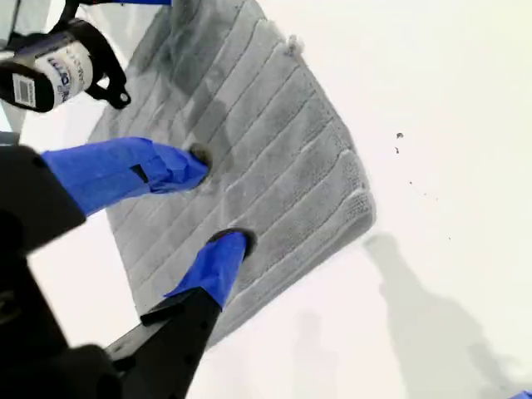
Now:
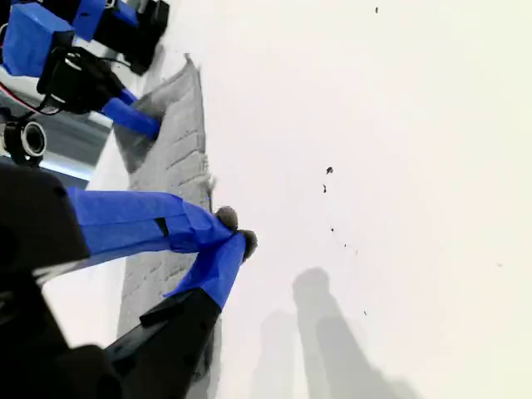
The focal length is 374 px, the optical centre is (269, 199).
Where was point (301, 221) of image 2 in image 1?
[377, 180]
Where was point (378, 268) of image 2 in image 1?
[457, 217]
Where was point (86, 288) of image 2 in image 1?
[109, 235]
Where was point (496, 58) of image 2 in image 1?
out of view
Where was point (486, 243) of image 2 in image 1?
out of view
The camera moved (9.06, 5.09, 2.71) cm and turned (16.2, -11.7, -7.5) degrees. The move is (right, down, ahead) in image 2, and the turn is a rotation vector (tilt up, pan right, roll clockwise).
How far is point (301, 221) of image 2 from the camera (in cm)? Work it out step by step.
In image 1: (377, 180)
Lens distortion: small
Corrected for the turn = (377, 180) rotated by (-16.2, 11.7, 7.5) degrees = (466, 312)
Disparity in x = 466 - 301 = 165 px
Pixels from centre = 466 - 269 = 197 px
Depth = (focal length × move right - pixels from centre × move ahead) / disparity = (374 × 9.06 - 197 × 2.71) / 165 = (3388.44 - 533.87) / 165 = 2854.57 / 165 = 17.3 cm
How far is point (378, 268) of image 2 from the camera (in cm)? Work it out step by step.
In image 1: (457, 217)
Lens distortion: small
Corrected for the turn = (457, 217) rotated by (-16.2, 11.7, 7.5) degrees = (572, 375)
Disparity in x = 572 - 378 = 194 px
Pixels from centre = 572 - 269 = 303 px
Depth = (focal length × move right - pixels from centre × move ahead) / disparity = (374 × 9.06 - 303 × 2.71) / 194 = (3388.44 - 821.13) / 194 = 2567.31 / 194 = 13.2 cm
